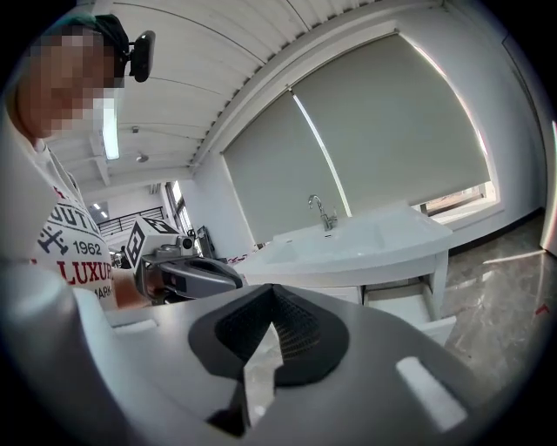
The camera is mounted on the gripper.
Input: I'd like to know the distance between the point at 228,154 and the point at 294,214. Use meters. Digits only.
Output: 1.79
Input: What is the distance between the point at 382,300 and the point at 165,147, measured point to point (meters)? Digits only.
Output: 3.47
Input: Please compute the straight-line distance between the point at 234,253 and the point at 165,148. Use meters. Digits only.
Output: 2.63
